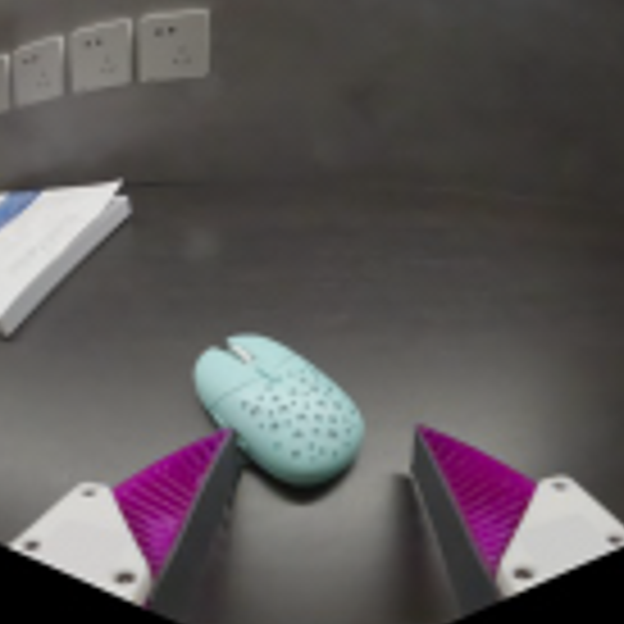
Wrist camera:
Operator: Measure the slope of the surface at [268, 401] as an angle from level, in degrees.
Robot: 16°
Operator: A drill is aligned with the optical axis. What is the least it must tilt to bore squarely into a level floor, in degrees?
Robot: 52°
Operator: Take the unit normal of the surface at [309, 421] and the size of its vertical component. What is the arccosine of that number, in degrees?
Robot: 17°
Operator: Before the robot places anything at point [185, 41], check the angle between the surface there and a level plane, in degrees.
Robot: 90°
